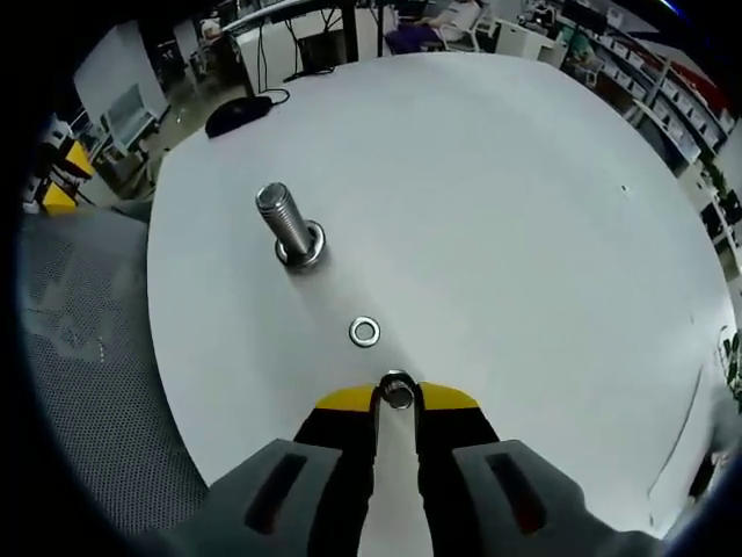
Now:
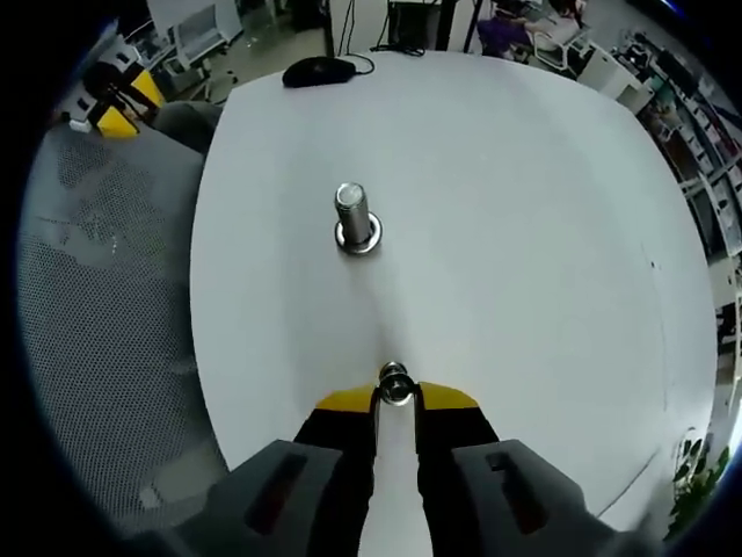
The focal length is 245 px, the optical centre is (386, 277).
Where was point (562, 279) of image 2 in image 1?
[536, 226]
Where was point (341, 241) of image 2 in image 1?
[284, 257]
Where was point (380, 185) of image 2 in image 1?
[315, 194]
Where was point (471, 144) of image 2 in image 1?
[398, 131]
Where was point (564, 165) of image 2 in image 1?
[498, 124]
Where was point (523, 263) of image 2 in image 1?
[489, 223]
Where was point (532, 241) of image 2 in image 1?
[490, 200]
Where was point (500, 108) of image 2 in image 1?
[419, 94]
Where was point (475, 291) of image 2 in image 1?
[447, 267]
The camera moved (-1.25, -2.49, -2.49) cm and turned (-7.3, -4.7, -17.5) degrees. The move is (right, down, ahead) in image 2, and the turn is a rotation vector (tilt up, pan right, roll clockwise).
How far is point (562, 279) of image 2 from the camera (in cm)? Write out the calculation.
Match in image 1: (536, 226)
Lens distortion: too large to triangulate
Estimated depth ≈ 19.5 cm
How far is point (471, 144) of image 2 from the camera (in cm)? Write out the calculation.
Match in image 1: (398, 131)
Lens distortion: too large to triangulate
Estimated depth ≈ 23.4 cm
